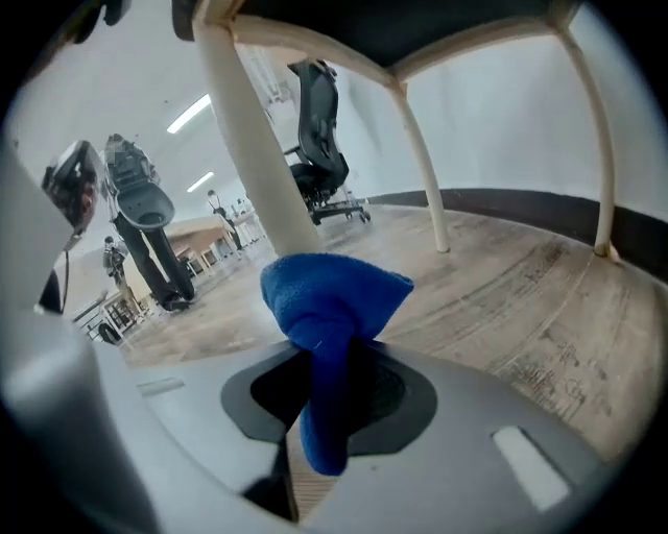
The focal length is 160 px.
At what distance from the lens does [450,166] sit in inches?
16.53

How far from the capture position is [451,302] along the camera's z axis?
0.192m

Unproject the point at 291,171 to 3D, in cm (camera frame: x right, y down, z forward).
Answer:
(-22.1, -47.3, 74.0)

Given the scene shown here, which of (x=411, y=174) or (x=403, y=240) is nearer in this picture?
(x=403, y=240)

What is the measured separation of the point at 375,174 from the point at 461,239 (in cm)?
103.6

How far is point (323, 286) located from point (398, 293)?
4.9 centimetres

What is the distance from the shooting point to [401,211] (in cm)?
83.8

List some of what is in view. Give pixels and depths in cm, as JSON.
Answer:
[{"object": "bunched cloth", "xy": [330, 301], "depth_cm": 9.2}]

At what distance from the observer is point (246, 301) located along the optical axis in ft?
1.688

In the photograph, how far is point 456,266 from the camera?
0.252 metres

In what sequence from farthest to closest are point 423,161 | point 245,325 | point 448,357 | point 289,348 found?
point 245,325, point 423,161, point 448,357, point 289,348

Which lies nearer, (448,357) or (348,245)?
(448,357)

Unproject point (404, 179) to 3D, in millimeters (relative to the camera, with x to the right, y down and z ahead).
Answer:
(387, -455, 770)

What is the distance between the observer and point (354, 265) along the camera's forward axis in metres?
0.099

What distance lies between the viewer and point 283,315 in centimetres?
9.1

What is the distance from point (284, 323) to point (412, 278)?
0.263 m

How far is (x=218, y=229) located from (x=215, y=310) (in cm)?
197.8

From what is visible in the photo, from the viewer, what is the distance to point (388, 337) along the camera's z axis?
0.193m
